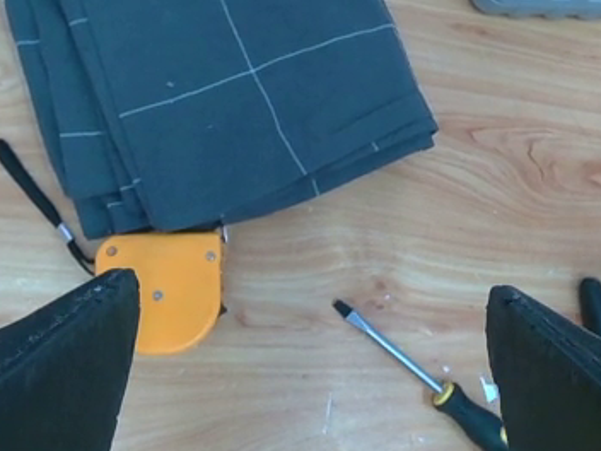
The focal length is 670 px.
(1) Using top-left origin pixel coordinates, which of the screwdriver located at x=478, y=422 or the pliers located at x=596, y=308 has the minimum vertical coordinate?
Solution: the pliers
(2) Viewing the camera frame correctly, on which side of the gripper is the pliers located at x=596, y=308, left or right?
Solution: right
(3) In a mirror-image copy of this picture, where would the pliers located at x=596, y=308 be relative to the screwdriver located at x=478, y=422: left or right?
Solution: left
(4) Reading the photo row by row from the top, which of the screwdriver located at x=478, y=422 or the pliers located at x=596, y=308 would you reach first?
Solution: the pliers
